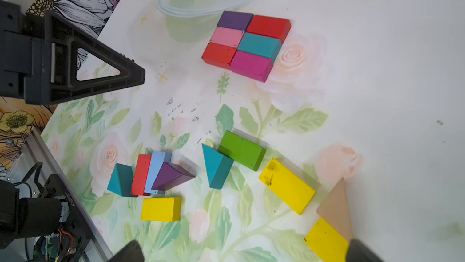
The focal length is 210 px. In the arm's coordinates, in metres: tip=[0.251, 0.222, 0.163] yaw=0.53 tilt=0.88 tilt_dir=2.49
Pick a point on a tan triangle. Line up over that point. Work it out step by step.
Tan triangle: at (337, 213)
Where the gripper would land: (303, 224)
Error right in the picture ~ 0.037 m
Error up in the picture ~ 0.012 m
Picture right, in the arm's axes = (cos(yaw), sin(yaw)) = (cos(0.53), sin(0.53)) = (0.863, 0.506)
Picture up, in the arm's axes = (-sin(yaw), cos(yaw)) = (-0.506, 0.863)
Move = error right * picture right + error up * picture up = 0.037 * (0.863, 0.506) + 0.012 * (-0.506, 0.863) = (0.026, 0.029) m
Goal = tip + move = (0.251, 0.222) + (0.026, 0.029) = (0.277, 0.251) m
Length of the move = sqrt(0.026**2 + 0.029**2) = 0.039 m
Lined up to begin with (within 0.02 m)? 0.039 >= 0.02, so no
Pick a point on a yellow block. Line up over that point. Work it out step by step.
Yellow block: at (325, 246)
Where the gripper would land: (303, 224)
Error right in the picture ~ 0.023 m
Error up in the picture ~ -0.017 m
Picture right, in the arm's axes = (cos(yaw), sin(yaw)) = (cos(0.53), sin(0.53)) = (0.863, 0.506)
Picture up, in the arm's axes = (-sin(yaw), cos(yaw)) = (-0.506, 0.863)
Move = error right * picture right + error up * picture up = 0.023 * (0.863, 0.506) + (-0.017) * (-0.506, 0.863) = (0.028, -0.003) m
Goal = tip + move = (0.251, 0.222) + (0.028, -0.003) = (0.279, 0.219) m
Length of the move = sqrt(0.028**2 + (-0.003)**2) = 0.028 m
Lined up to begin with (within 0.02 m)? 0.028 >= 0.02, so no
